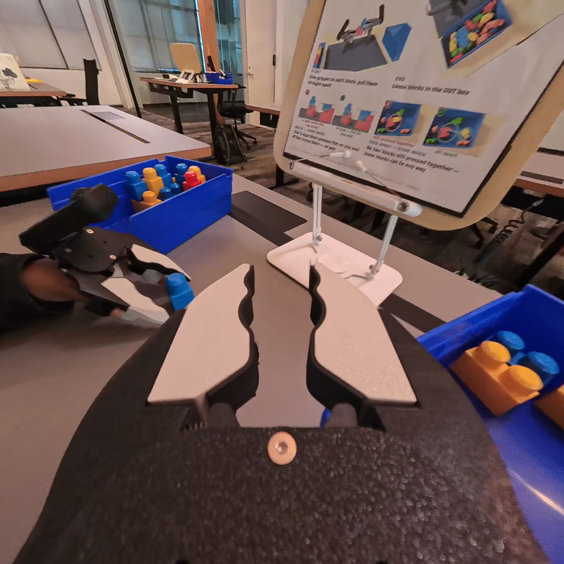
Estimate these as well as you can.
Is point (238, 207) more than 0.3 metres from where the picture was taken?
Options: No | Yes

Yes

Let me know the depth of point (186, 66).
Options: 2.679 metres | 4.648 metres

2.679 metres

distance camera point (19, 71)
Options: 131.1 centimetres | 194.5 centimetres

194.5 centimetres

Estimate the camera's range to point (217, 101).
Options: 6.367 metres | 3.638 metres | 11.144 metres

3.638 metres

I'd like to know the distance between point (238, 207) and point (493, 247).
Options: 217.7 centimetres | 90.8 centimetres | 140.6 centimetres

140.6 centimetres

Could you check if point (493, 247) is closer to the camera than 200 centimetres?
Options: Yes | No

Yes

